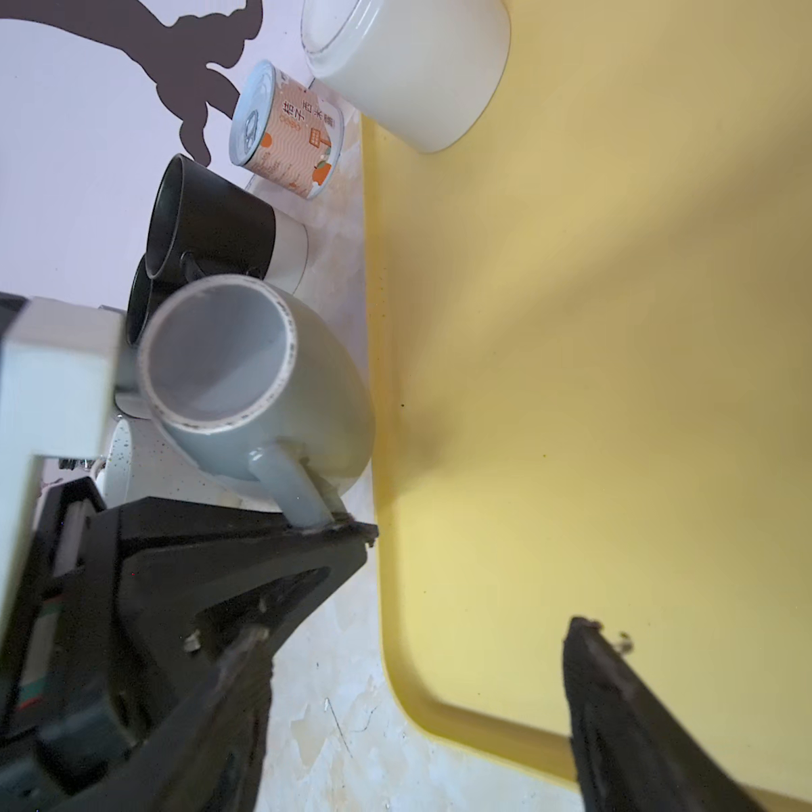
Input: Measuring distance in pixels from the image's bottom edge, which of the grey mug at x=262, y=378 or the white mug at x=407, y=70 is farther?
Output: the white mug
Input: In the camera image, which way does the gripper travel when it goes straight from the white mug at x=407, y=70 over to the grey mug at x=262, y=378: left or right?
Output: left
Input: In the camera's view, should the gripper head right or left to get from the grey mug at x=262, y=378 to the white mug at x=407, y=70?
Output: right
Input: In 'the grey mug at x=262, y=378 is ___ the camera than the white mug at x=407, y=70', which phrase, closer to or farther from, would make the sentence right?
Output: closer to
